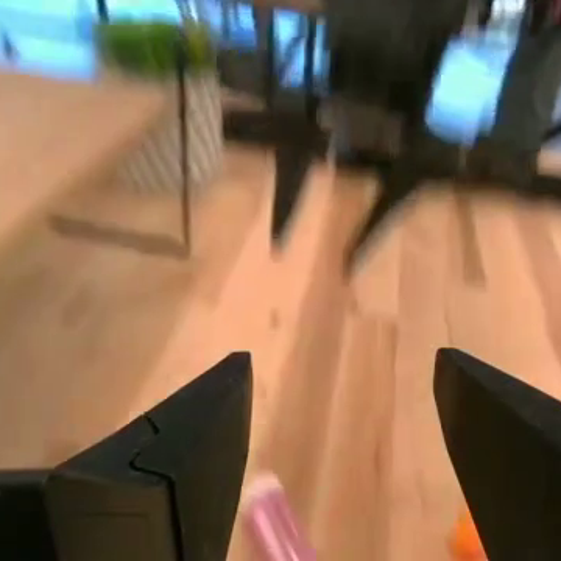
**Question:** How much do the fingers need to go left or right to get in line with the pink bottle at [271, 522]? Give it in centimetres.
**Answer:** Left 2.5cm

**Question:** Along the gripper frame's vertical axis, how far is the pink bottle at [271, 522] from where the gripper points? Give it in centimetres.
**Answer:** Down 17.0cm

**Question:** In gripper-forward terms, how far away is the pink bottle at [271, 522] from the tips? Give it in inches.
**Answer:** 5.0in

